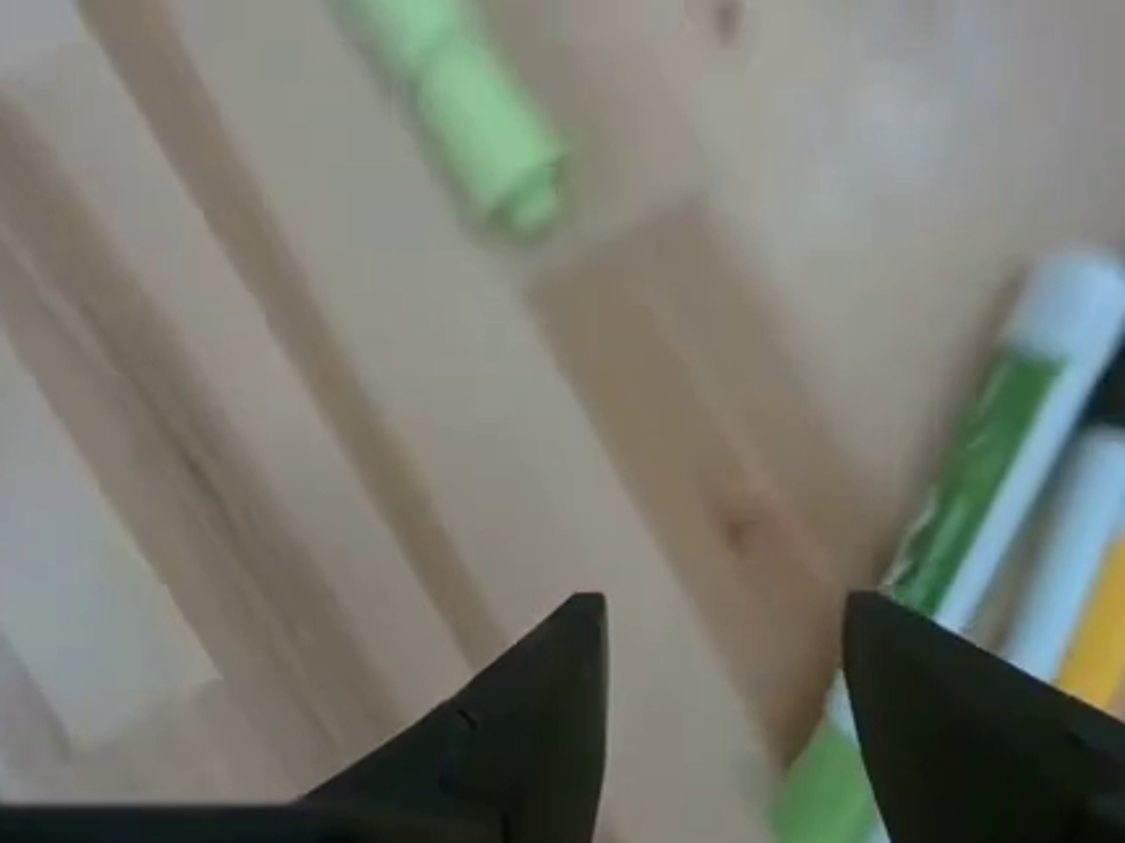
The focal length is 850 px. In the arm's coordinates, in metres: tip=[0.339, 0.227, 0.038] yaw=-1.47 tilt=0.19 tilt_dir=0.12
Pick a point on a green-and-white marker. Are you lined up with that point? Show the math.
Green-and-white marker: pixel (1087, 288)
Where the gripper would land: (699, 523)
Offset right in the picture ≈ 0.065 m
Offset up in the picture ≈ 0.044 m
Picture right, in the arm's axes = (cos(yaw), sin(yaw)) = (cos(-1.47), sin(-1.47)) = (0.101, -0.995)
Picture up, in the arm's axes = (-sin(yaw), cos(yaw)) = (0.995, 0.101)
Move = offset right × picture right + offset up × picture up = 0.065 × (0.101, -0.995) + 0.044 × (0.995, 0.101) = (0.050, -0.060) m
Goal = tip + move = (0.339, 0.227) + (0.050, -0.060) = (0.389, 0.167) m
Distance to move = √(0.050² + (-0.060)²) = 0.078 m
Lined up (within 0.02 m)? 0.078 ≥ 0.02, so no
